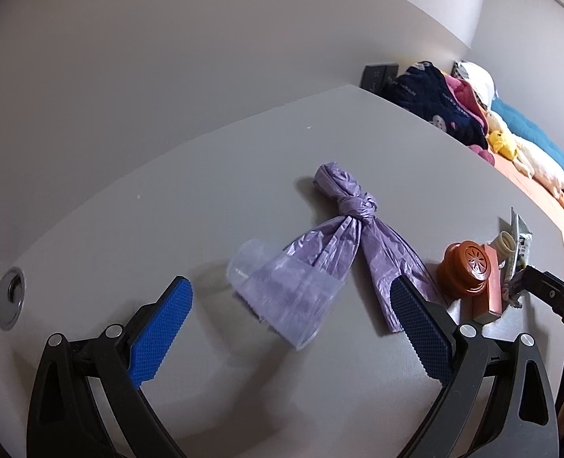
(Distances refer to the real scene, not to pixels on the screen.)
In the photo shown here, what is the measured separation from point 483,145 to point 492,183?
0.230 m

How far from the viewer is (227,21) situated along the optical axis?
0.548 feet

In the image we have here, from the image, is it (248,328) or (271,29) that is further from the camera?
(271,29)

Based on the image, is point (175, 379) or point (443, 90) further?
point (443, 90)

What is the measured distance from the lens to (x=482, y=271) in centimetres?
13.1

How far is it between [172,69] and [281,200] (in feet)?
0.517

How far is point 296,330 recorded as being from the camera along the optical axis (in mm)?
136

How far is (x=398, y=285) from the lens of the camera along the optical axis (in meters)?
0.101

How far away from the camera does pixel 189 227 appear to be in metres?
0.178

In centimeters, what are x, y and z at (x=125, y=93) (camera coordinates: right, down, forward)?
(-13.5, -11.1, 15.3)

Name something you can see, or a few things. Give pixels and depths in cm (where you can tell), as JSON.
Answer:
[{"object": "pink box", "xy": [491, 293], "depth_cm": 13.2}, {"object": "clear plastic cup", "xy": [275, 293]}, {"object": "grey table", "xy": [251, 170], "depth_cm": 22.0}, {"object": "knotted purple bag", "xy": [350, 234], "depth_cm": 16.8}]

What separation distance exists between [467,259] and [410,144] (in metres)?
0.198

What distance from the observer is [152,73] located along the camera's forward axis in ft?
0.520

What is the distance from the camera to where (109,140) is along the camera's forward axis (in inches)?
6.64

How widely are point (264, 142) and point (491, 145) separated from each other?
1438 millimetres

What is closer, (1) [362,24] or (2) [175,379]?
(2) [175,379]

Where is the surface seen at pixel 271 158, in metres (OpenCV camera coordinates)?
(-0.011, -0.069, 0.233)

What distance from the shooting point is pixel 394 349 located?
13.1cm
